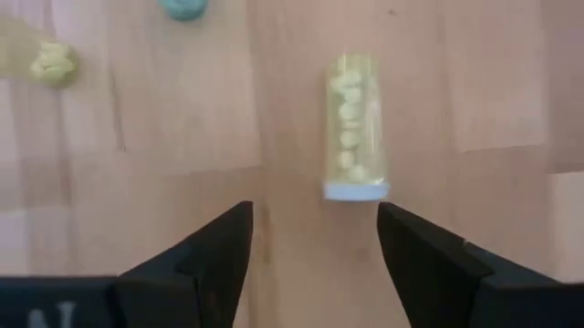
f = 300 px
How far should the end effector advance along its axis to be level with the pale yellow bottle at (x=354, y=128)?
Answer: 4.5 centimetres
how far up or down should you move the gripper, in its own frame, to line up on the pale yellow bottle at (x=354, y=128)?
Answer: 2.2 centimetres up
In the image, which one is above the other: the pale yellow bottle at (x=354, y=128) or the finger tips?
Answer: The pale yellow bottle at (x=354, y=128)
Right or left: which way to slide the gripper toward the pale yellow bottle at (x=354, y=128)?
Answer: Right
